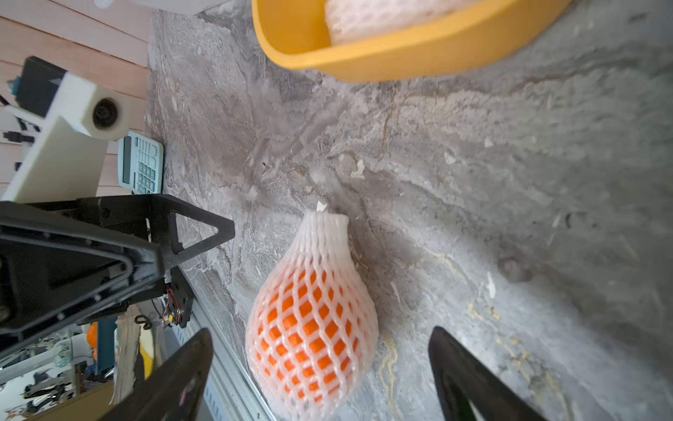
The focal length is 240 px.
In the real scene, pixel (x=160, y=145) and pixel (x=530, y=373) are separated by 55.7 cm, point to point.
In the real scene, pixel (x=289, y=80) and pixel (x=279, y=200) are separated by 10.7 cm, point to point.
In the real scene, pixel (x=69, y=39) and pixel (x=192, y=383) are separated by 66.3 cm, point to point.
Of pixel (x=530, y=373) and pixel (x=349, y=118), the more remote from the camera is pixel (x=349, y=118).
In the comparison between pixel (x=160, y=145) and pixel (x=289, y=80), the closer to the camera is pixel (x=289, y=80).
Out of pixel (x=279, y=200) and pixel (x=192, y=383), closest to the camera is pixel (x=192, y=383).
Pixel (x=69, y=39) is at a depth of 44.1 cm.
